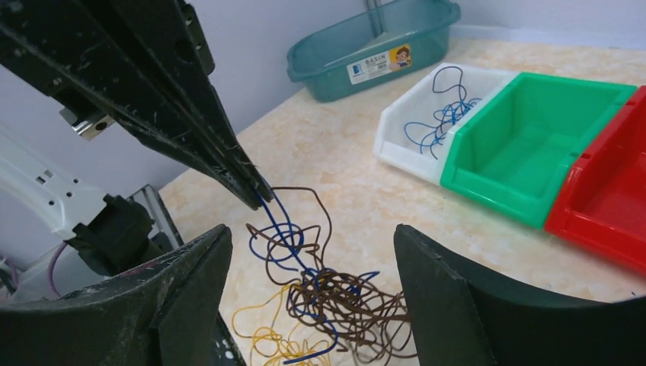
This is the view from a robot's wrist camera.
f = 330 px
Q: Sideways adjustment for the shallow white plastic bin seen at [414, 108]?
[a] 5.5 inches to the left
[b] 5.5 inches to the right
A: [b] 5.5 inches to the right
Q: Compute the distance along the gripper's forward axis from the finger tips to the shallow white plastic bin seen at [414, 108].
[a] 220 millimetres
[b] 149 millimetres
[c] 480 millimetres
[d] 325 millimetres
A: [d] 325 millimetres
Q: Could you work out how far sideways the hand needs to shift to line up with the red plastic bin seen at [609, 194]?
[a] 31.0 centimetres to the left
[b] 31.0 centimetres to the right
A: [b] 31.0 centimetres to the right
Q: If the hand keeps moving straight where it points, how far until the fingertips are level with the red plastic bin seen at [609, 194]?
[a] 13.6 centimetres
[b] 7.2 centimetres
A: [a] 13.6 centimetres
